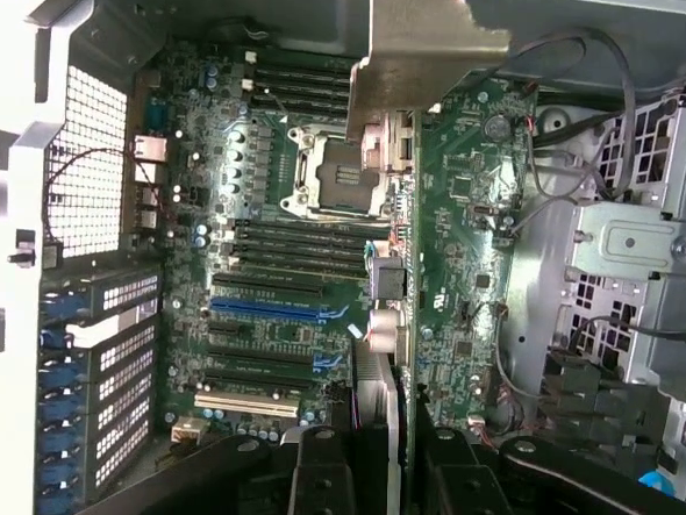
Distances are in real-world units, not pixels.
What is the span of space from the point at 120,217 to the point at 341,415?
0.279m

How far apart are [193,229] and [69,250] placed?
11.0cm

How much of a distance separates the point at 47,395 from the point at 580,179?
15.69 inches

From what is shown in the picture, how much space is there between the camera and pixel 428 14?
0.082 meters

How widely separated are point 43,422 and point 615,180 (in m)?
0.424

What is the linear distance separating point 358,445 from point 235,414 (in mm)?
300

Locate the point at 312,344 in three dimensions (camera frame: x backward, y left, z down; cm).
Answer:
(-38.4, 2.6, 7.3)

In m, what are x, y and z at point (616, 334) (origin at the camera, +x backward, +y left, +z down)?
(-0.326, -0.199, 0.056)

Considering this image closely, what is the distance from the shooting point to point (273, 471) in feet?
0.322

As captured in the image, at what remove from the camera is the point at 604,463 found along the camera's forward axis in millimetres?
312

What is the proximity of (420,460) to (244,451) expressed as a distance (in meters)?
0.043

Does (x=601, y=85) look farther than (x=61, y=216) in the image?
Yes

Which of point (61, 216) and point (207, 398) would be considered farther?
point (207, 398)

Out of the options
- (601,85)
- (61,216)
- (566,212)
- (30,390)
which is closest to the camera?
(30,390)

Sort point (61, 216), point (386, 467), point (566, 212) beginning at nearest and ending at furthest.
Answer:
point (386, 467)
point (61, 216)
point (566, 212)

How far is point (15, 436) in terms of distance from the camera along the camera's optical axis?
237mm

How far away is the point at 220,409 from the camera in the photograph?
15.09 inches

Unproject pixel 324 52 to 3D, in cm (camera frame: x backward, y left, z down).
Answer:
(-36.3, 1.4, -16.1)

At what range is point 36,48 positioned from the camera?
23.5 centimetres

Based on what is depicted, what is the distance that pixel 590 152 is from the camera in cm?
38.6

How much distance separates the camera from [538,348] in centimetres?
39.8

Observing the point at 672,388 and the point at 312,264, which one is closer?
the point at 672,388

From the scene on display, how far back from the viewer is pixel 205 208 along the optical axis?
375 millimetres
